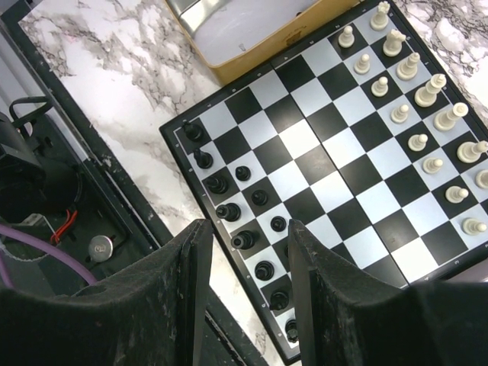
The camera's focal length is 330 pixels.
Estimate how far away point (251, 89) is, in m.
0.354
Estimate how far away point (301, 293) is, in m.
0.104
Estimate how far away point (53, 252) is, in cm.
35.8
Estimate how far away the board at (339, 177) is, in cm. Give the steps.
Actual span: about 24.1 cm
Opposite edges: (221, 244), (433, 125)
Span in pixels = sqrt((433 - 221)^2 + (244 - 125)^2) = 243 px
Depth = focal length * actual span / span in pixels = 330 * 24.1 / 243 = 32.7 cm
